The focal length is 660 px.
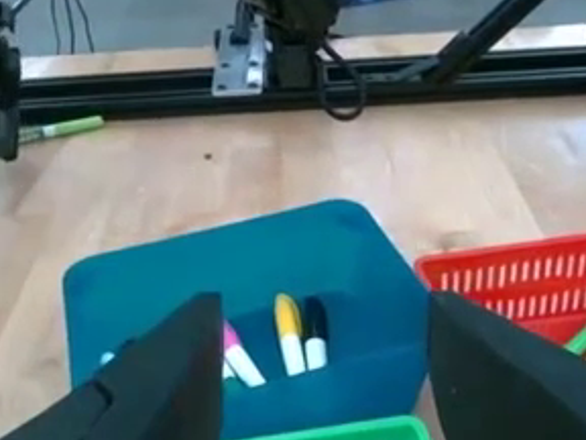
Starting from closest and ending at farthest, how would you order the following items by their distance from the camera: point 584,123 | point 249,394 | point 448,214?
point 249,394 → point 448,214 → point 584,123

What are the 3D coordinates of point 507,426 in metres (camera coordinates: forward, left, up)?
(0.080, -0.025, -0.024)

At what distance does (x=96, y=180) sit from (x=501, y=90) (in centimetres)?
39.2

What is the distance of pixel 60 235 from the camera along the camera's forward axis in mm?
505

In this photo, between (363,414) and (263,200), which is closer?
(363,414)

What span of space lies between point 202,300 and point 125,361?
2.5cm

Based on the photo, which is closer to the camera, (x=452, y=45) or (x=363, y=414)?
(x=363, y=414)

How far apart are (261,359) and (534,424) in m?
0.33

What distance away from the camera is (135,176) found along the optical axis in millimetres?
568

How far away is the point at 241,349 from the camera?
394 mm

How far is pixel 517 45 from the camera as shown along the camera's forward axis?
2.398 ft

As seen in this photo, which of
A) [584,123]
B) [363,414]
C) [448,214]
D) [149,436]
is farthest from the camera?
[584,123]

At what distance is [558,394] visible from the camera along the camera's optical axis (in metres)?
0.07

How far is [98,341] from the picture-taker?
38.6 centimetres

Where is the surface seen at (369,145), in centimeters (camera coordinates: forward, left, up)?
(58.9, -6.6, 6.6)

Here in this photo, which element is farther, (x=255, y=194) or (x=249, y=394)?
(x=255, y=194)

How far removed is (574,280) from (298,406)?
0.629 feet

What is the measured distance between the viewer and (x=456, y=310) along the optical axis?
9.8 cm

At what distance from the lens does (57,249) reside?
0.49m

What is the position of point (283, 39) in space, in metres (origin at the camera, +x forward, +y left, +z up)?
(0.631, 0.010, 0.174)

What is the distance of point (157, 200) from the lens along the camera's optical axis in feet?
1.76

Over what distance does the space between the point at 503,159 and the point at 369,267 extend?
0.709 feet

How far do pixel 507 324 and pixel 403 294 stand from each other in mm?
280
